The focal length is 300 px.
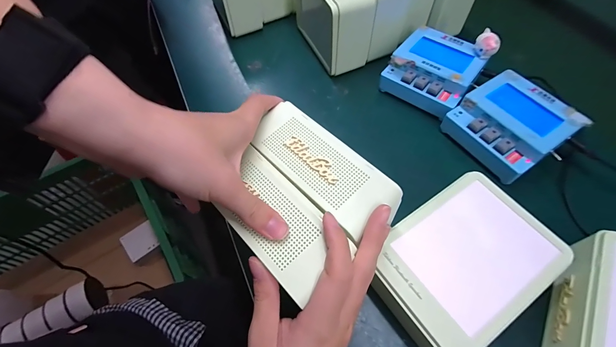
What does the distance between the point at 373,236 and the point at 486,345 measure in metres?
0.112

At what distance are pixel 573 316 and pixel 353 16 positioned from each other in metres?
0.359

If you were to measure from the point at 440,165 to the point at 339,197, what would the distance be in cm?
19.7

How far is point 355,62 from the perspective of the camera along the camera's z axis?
0.423 meters

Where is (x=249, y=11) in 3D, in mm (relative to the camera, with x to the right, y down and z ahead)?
(-92, -251, 461)

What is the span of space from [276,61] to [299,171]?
28.6cm

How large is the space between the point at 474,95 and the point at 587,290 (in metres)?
0.212

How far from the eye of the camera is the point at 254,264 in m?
0.204

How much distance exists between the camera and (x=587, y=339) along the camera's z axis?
0.208m

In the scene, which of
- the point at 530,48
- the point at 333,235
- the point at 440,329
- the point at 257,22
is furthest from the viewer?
the point at 530,48

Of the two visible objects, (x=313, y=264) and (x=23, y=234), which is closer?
(x=313, y=264)

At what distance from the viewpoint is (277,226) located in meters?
0.200

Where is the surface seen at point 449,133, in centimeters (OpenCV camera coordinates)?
(17.2, -4.9, 36.2)

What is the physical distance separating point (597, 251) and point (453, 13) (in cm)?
34.2

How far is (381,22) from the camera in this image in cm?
38.9

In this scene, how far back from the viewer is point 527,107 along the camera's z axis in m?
0.332

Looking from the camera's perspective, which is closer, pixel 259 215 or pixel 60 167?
pixel 259 215

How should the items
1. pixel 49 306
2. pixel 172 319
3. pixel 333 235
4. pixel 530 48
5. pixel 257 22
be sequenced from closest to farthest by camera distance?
pixel 333 235
pixel 172 319
pixel 257 22
pixel 49 306
pixel 530 48

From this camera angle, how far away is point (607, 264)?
0.744ft

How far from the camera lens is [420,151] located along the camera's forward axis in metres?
0.373

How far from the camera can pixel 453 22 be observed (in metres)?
0.429

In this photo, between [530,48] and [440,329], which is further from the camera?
[530,48]

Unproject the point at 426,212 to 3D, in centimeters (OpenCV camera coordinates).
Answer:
(10.5, 3.5, 26.3)
